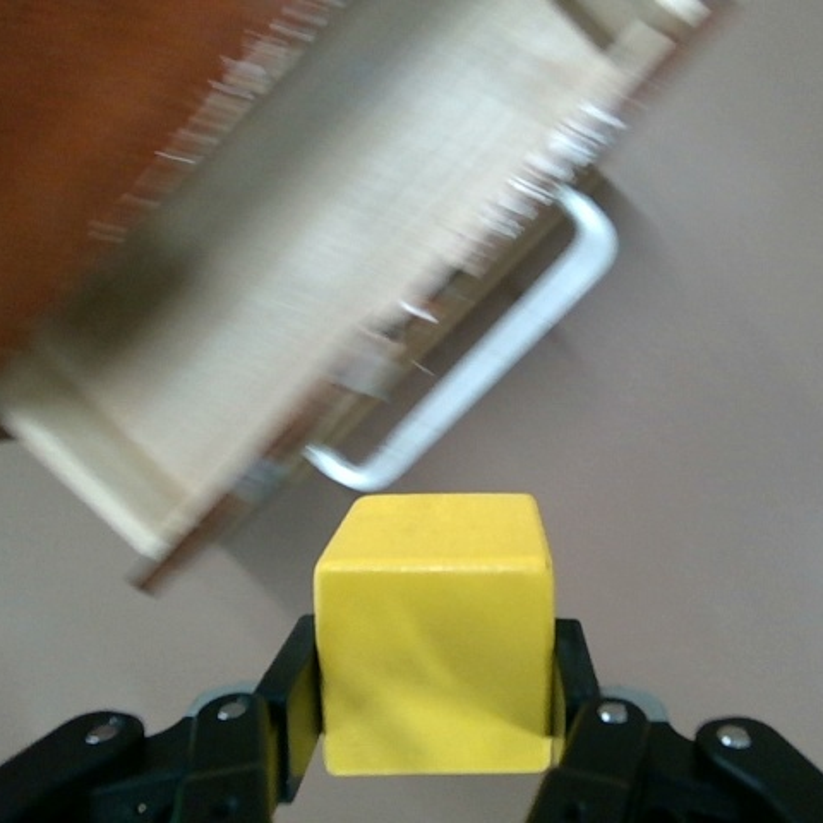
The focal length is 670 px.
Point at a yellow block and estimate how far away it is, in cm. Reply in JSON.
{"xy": [436, 607], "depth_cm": 13.7}
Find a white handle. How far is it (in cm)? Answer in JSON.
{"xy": [583, 261], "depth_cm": 28.2}
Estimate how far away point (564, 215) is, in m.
0.290
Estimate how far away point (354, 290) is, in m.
0.325
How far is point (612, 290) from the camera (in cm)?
44.1
